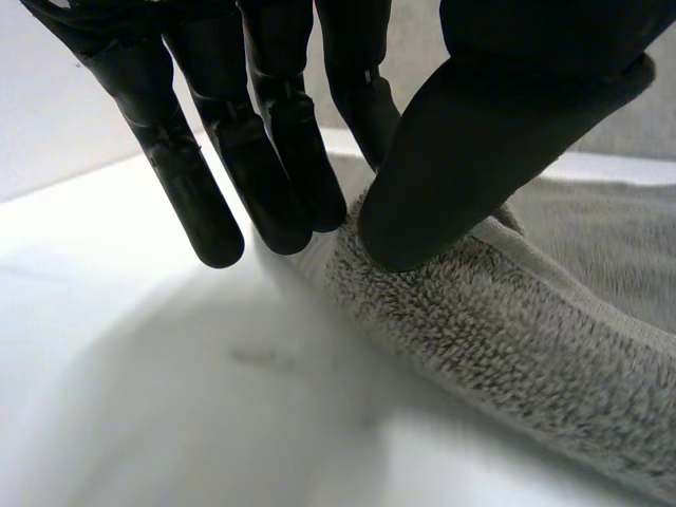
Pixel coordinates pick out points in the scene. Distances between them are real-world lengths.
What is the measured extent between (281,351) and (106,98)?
0.388 metres

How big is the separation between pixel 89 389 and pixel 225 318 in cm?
5.8

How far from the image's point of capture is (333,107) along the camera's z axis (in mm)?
676

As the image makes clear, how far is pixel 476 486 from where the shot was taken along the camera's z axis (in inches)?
4.73

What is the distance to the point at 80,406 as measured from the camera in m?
0.139

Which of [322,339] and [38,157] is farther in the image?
[38,157]

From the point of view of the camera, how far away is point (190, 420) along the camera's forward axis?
0.444 feet

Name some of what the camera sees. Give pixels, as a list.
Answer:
- towel [507,329]

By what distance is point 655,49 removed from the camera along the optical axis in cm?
56.6

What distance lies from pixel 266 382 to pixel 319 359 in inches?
0.89

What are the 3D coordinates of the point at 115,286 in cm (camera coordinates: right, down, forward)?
(-11.3, 1.5, 20.8)

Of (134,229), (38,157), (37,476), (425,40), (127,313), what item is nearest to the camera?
(37,476)

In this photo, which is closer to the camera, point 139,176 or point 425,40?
point 139,176

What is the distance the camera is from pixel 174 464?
121 mm

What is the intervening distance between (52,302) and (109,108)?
30.9 cm

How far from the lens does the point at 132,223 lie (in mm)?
283

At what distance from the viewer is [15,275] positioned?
8.47 inches

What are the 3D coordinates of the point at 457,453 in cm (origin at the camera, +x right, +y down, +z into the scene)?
(3.7, 6.2, 12.9)
